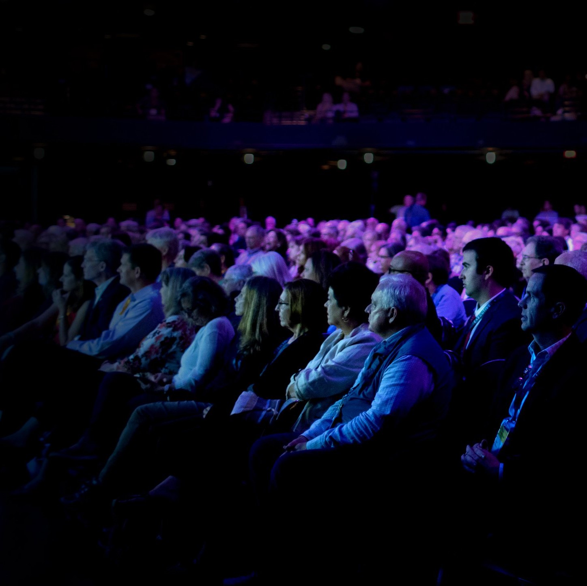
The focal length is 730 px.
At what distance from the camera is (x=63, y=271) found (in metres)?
4.85

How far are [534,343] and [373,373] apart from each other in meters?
0.58

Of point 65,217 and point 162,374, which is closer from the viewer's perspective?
point 162,374

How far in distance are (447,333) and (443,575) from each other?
1503 millimetres

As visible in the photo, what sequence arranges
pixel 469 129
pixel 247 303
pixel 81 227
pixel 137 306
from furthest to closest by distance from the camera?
pixel 469 129 > pixel 81 227 > pixel 137 306 > pixel 247 303

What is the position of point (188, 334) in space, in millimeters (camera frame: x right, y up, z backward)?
(-554, -220, -3875)

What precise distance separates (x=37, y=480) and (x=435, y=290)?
8.51ft

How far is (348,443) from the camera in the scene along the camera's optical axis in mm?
2529

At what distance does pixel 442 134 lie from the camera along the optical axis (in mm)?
14594

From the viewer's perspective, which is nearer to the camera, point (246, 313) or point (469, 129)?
point (246, 313)

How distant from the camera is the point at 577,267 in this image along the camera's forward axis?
3463mm

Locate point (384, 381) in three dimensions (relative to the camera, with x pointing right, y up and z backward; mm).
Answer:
(312, -304, -2510)

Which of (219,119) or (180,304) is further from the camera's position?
(219,119)

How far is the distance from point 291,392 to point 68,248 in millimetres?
4298

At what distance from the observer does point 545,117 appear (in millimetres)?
14047

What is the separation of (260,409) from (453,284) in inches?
111

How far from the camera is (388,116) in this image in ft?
48.6

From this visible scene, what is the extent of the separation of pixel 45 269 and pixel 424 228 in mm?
5287

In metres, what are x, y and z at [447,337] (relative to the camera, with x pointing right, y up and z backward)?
(0.80, -0.23, -3.80)

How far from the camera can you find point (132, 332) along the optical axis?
4219mm

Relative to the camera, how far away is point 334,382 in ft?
9.48

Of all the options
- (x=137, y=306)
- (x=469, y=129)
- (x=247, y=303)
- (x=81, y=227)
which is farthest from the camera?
(x=469, y=129)

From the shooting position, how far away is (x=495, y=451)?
251 cm
